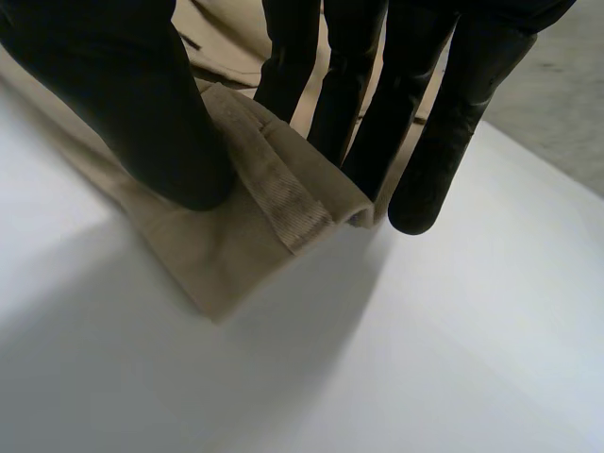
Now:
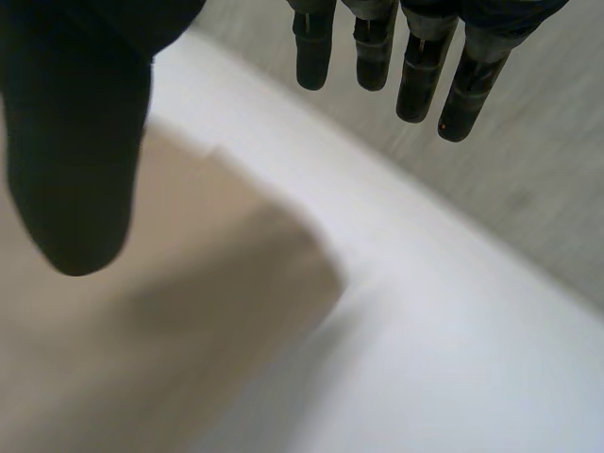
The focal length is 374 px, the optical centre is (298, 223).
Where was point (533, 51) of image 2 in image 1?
out of view
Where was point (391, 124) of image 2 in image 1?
out of view
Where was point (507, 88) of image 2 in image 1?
out of view
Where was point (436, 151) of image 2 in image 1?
out of view
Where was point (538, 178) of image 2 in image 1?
out of view
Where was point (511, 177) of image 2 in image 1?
out of view
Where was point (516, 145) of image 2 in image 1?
out of view
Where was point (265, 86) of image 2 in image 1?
out of view
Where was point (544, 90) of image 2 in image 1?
out of view
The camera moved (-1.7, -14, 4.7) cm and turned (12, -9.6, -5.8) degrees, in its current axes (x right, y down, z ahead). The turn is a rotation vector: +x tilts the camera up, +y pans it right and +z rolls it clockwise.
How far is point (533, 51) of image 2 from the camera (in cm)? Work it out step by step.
Match in image 1: out of view, so can't triangulate
Depth by eye ≈ 50.1 cm
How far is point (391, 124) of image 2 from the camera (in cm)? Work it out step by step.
Match in image 1: out of view, so can't triangulate
Depth by eye ≈ 63.5 cm
